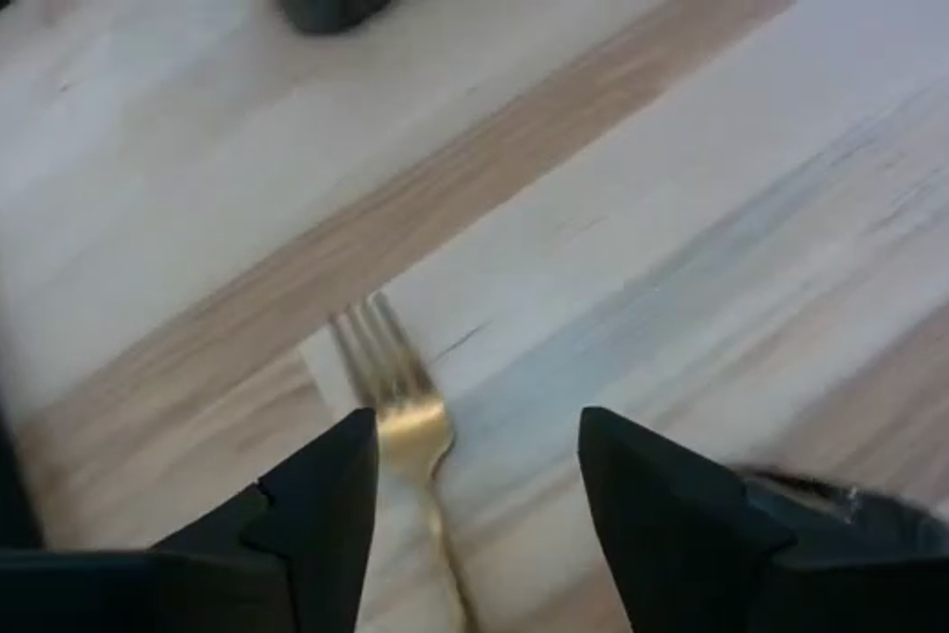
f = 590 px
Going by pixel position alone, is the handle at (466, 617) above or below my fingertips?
Below.
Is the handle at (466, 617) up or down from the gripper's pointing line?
Down.
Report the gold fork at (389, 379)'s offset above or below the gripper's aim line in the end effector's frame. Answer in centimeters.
Down by 2.1 cm.
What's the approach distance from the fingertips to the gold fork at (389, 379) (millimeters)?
Around 71 mm.
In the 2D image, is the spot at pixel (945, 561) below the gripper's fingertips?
Yes.
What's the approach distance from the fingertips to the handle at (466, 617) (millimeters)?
Around 27 mm.
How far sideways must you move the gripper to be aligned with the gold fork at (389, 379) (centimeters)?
Left by 2.1 cm.
